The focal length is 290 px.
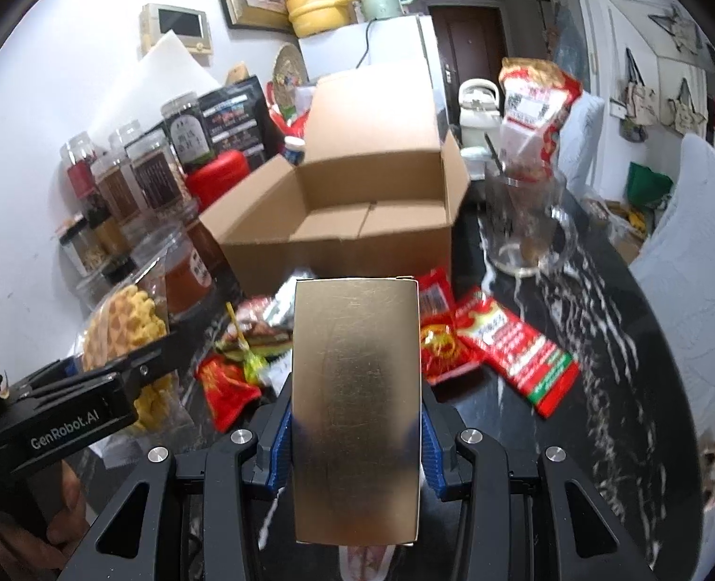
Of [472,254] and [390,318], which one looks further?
[472,254]

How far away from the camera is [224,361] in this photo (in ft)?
0.77

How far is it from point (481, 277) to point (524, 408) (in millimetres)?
153

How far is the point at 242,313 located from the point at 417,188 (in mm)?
321

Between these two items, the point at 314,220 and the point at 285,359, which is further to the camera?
the point at 314,220

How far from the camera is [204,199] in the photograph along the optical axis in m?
0.36

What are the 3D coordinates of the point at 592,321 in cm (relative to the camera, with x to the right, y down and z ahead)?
(22.9, 2.7, 21.5)

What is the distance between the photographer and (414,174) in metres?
0.41

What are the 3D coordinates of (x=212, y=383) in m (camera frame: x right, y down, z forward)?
(-0.124, 0.079, 0.219)

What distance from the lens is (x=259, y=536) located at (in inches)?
5.51

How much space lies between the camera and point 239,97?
395 millimetres

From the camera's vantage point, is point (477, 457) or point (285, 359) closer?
point (477, 457)

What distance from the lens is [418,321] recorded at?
0.325 feet

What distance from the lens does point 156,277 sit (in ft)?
0.45

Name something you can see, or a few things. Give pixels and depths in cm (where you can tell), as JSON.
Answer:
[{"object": "red bag", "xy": [533, 107], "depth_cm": 29.7}, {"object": "open cardboard box", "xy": [362, 226]}, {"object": "black marble table", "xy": [599, 321], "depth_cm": 21.3}, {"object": "gold box", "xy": [356, 396], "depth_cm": 9.2}, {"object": "glass jug", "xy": [524, 215]}]

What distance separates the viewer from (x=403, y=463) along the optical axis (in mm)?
85

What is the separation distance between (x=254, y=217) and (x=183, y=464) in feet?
1.07

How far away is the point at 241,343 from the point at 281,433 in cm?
16.5
